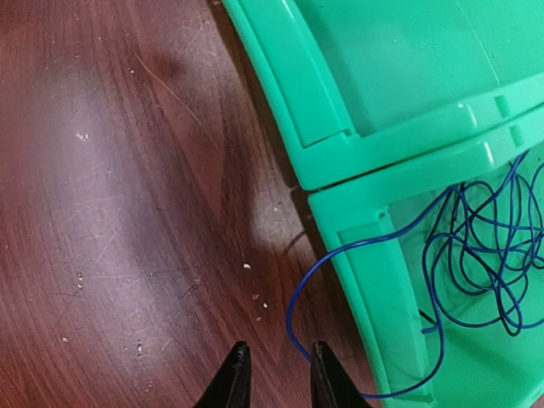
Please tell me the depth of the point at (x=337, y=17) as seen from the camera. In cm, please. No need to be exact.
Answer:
It's about 14 cm away.
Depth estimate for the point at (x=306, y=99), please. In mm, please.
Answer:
About 98 mm from the camera.
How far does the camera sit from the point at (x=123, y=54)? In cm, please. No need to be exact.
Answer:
Depth: 13 cm.
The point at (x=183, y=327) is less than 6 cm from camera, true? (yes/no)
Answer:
No
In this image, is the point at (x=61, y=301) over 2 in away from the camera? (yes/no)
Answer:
Yes
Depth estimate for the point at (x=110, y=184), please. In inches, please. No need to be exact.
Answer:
Looks like 5 in.
